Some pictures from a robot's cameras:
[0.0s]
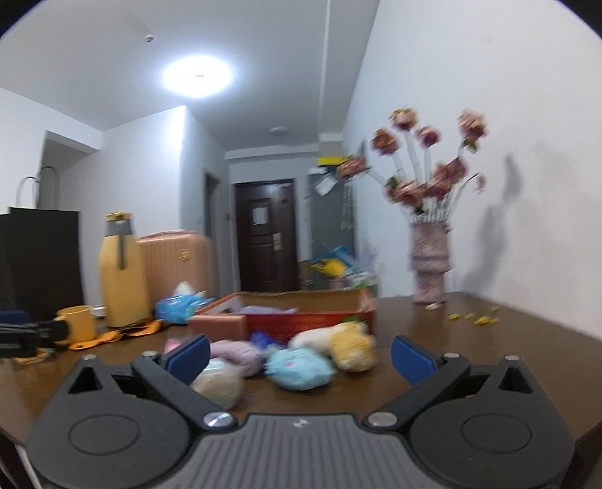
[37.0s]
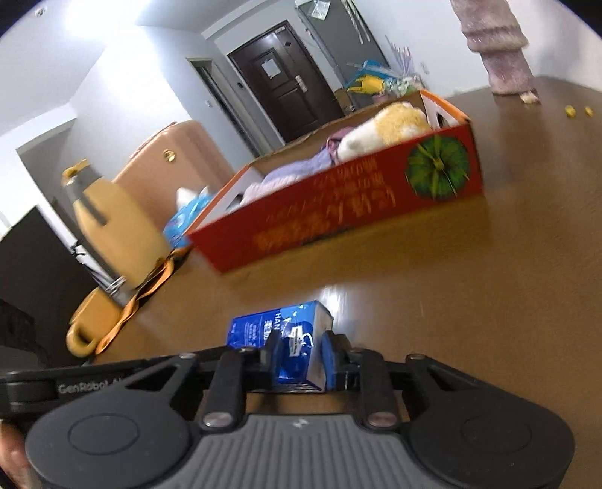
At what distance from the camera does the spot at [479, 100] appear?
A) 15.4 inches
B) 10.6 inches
A
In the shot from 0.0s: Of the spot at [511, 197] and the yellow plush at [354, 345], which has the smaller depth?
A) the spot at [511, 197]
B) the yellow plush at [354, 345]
B
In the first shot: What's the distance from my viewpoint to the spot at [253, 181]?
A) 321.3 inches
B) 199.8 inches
B
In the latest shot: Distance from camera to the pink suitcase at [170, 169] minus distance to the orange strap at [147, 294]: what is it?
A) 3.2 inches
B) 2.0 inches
A
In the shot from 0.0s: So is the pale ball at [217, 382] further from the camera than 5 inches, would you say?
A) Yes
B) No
A
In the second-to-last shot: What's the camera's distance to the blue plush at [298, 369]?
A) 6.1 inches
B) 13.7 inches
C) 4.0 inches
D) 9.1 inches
B
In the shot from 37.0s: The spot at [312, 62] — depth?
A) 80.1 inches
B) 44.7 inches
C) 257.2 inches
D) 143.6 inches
D
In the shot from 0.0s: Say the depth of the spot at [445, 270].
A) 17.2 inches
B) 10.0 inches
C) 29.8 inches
C
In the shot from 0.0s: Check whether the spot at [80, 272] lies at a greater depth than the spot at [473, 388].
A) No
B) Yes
B
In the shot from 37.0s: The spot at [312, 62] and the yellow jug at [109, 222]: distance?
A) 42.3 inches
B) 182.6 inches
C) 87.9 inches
B
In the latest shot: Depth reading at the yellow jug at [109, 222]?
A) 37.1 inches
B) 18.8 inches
B
